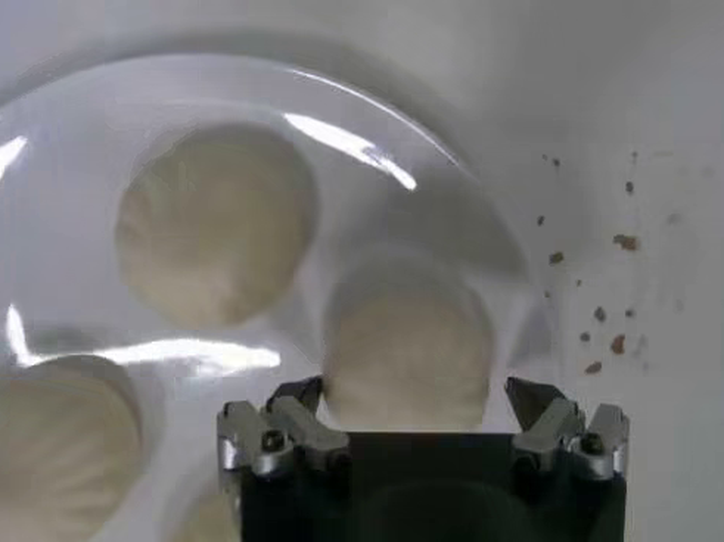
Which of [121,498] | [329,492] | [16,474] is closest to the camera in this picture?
[329,492]

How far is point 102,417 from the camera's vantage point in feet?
0.824

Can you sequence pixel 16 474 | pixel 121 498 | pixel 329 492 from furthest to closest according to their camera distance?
pixel 121 498 → pixel 16 474 → pixel 329 492

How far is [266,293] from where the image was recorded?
0.224 metres

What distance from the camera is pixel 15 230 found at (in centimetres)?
22.2

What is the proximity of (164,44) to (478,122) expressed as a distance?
155 mm

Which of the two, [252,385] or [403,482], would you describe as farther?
[252,385]

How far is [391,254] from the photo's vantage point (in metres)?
0.234

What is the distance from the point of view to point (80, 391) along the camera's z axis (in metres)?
0.252

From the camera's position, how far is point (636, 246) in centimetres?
25.0

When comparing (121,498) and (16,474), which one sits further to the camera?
(121,498)

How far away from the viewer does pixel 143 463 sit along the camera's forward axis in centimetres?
23.7

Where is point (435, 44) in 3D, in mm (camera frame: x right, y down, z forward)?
(37, -113, 239)

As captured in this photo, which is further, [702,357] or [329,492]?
[702,357]

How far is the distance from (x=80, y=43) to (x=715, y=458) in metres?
0.393

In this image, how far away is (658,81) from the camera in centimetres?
24.6

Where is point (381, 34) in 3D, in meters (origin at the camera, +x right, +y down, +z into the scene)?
(0.010, -0.116, 0.237)

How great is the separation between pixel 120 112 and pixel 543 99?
0.661 feet

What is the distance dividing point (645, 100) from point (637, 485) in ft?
0.689

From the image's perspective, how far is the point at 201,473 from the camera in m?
0.240

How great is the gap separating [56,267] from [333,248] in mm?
126

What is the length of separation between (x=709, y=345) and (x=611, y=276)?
0.072 m

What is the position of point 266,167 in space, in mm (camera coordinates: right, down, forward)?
(-43, -47, 220)
